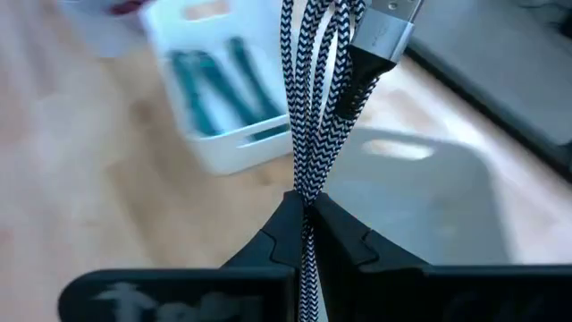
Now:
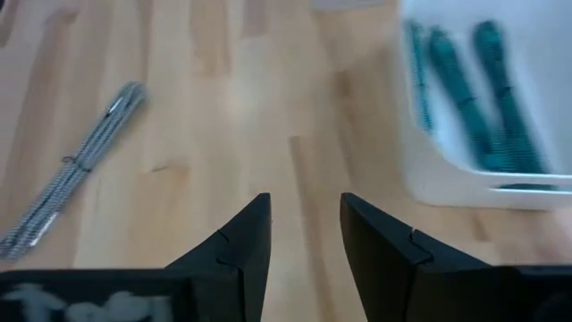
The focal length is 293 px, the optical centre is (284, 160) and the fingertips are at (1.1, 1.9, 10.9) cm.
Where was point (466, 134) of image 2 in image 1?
[238, 115]
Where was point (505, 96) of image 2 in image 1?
[257, 84]
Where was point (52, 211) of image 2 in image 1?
out of view
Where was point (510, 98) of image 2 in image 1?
[258, 85]
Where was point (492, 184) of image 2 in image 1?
[246, 136]
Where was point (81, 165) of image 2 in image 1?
out of view
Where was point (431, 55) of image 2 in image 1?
[200, 70]
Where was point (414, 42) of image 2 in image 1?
[177, 64]
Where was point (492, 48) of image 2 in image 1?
[240, 55]
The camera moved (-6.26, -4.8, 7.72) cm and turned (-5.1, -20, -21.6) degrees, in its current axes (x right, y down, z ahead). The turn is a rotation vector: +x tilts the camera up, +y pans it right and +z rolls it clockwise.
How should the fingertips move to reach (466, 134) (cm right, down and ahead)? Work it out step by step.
Match in image 1: (238, 115)
Lens distortion: small
Corrected for the turn = (238, 115) rotated by (5.1, 20, 21.6) degrees = (365, 92)
Disparity in x = 365 - 466 = -101 px
Pixels from centre = 365 - 284 = 81 px
Depth = (focal length · move right - pixels from centre · move ahead) / disparity = (293 · (-6.26) - 81 · 7.72) / (-101) = (-1834.18 - 625.32) / (-101) = -2459.5 / (-101) = 24.4 cm
Right of the camera ≈ 15.4 cm
Down from the camera ≈ -2.2 cm
Offset = (right, down, depth) - fingertips = (15.4, -2.2, 24.4) - (1.1, 1.9, 10.9) = (14.3, -4.1, 13.5) cm
Is that point where the fingertips would close? no
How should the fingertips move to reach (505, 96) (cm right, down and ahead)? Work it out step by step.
Match in image 1: (257, 84)
Lens distortion: small
Corrected for the turn = (257, 84) rotated by (5.1, 20, 21.6) degrees = (397, 67)
Disparity in x = 397 - 505 = -108 px
Pixels from centre = 397 - 284 = 113 px
Depth = (focal length · move right - pixels from centre · move ahead) / disparity = (293 · (-6.26) - 113 · 7.72) / (-108) = (-1834.18 - 872.36) / (-108) = -2706.54 / (-108) = 25.1 cm
Right of the camera ≈ 19.3 cm
Down from the camera ≈ -5.6 cm
Offset = (right, down, depth) - fingertips = (19.3, -5.6, 25.1) - (1.1, 1.9, 10.9) = (18.2, -7.5, 14.2) cm
Is that point where the fingertips would close? no
